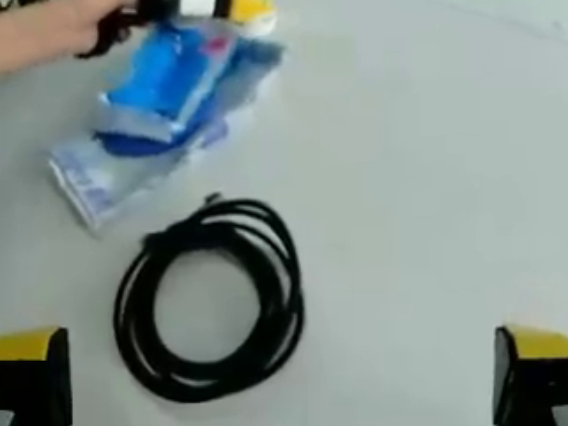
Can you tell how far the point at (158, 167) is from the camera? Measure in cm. 26.3 cm
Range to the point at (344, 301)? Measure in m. 0.197 m
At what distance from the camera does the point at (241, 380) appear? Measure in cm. 16.9 cm
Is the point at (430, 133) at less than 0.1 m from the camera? no
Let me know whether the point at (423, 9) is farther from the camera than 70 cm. no
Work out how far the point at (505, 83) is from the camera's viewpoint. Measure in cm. 26.9 cm
